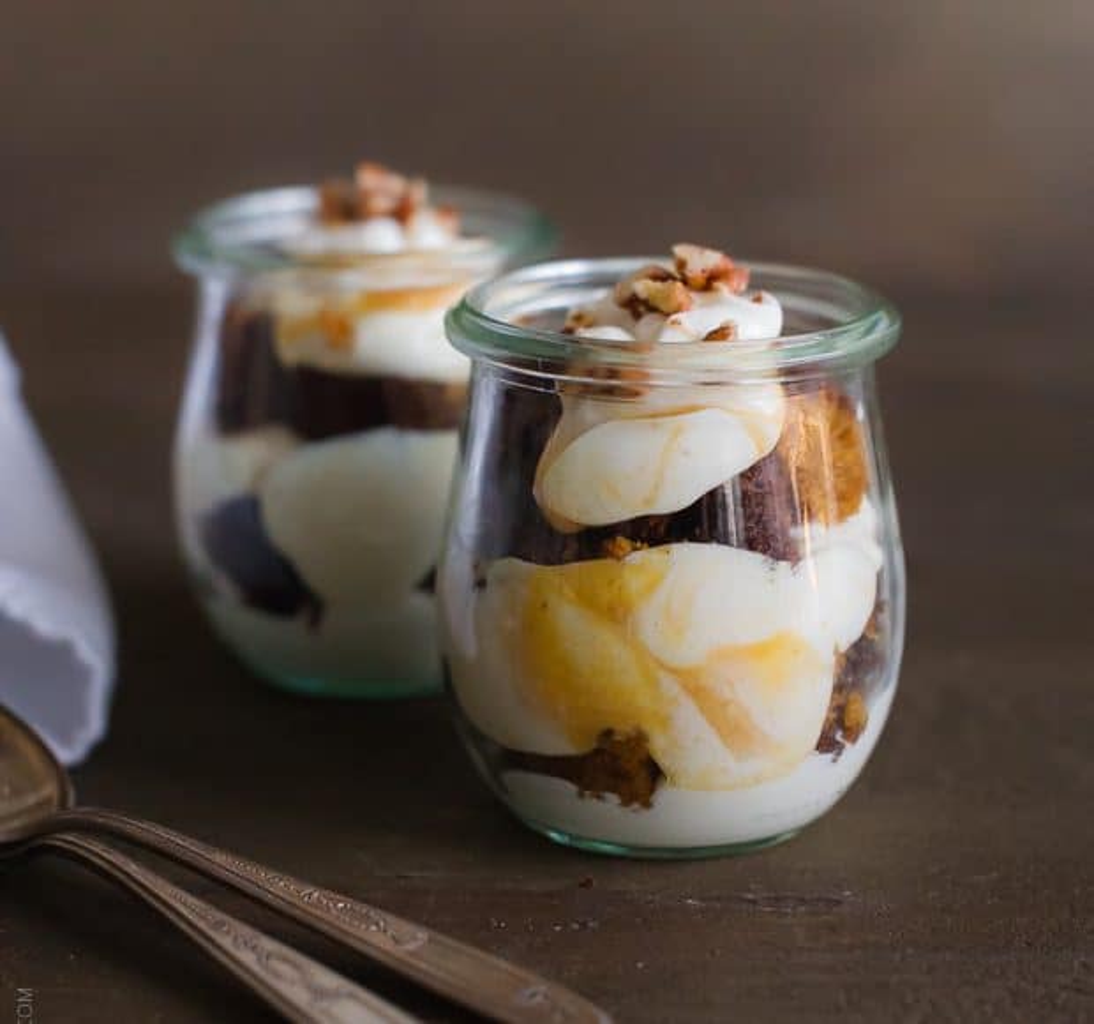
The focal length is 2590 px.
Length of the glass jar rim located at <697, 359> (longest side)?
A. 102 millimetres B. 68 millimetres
B.

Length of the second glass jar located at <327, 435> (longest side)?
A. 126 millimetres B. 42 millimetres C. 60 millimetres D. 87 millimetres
D.

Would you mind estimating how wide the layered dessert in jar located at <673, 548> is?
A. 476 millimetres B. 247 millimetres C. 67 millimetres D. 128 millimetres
C.

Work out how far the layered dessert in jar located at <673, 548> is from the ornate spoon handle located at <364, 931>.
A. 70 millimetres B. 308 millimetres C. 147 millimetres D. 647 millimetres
A.

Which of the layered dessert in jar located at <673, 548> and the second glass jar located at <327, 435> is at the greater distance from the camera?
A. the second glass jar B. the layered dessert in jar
A.

